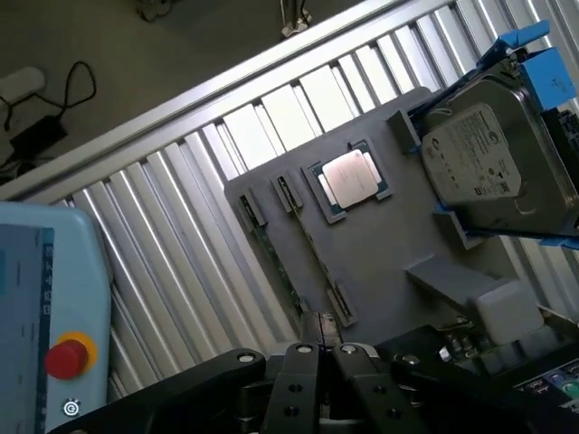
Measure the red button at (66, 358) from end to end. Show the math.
Actual size ≈ 3.0 cm
Opposite edges: (66, 341), (66, 379)
Size in pixels = 379 − 341 = 38 px
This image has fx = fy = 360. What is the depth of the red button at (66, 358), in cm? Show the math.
Depth = focal length × actual size ÷ size in pixels = 360 × 3.0 ÷ 38 = 28.4 cm
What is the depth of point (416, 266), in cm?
31.8
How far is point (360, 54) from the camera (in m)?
0.325
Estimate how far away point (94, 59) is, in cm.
116.5
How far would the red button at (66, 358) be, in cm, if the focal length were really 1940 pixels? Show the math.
Depth = focal length × actual size ÷ size in pixels = 1940 × 3.0 ÷ 38 = 153.2 cm
